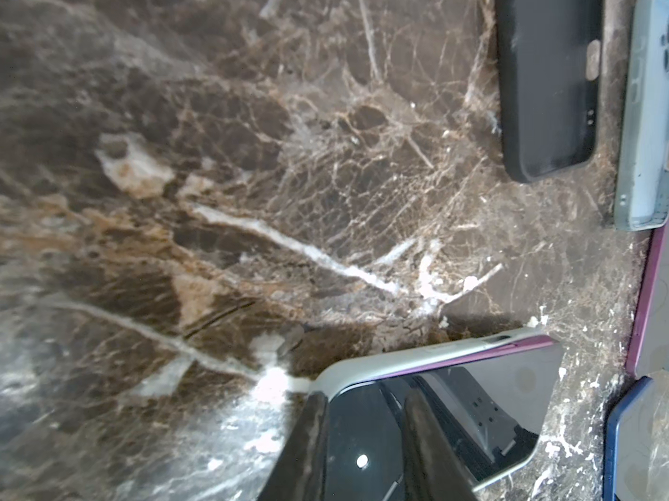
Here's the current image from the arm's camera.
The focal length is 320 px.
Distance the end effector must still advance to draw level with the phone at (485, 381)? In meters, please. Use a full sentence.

The remaining forward travel before the fingers are even with the phone at (485, 381) is 0.038 meters.

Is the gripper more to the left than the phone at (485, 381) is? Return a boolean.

True

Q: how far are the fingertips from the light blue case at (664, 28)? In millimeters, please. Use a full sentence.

The separation between the fingertips and the light blue case at (664, 28) measures 312 millimeters.

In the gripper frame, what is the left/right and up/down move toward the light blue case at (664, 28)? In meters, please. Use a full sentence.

The in-plane displacement from the gripper axis to the light blue case at (664, 28) amounts to 0.217 meters right and 0.107 meters up.

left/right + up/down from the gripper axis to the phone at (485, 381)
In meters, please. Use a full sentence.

In gripper coordinates, pointing the fingers straight at the phone at (485, 381) calls for a shift of 0.056 meters right and 0.033 meters down.

